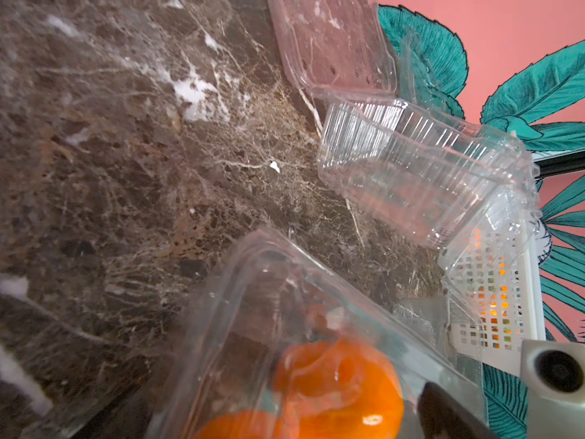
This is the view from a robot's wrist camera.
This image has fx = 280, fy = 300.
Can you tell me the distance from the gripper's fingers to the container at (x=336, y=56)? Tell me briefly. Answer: Estimated at 27.3 centimeters.
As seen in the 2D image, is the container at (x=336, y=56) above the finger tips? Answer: Yes.
